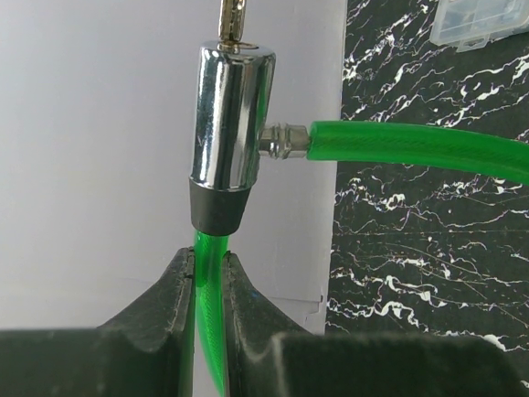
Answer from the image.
I'm about to grab the probably slick lock barrel. How wide is it?

1.9 cm.

What is the length of the probably slick lock barrel at its widest or tallest, whichever is longer?
[1] 2.9 cm
[2] 2.0 cm
[3] 5.8 cm
[4] 4.1 cm

[3]

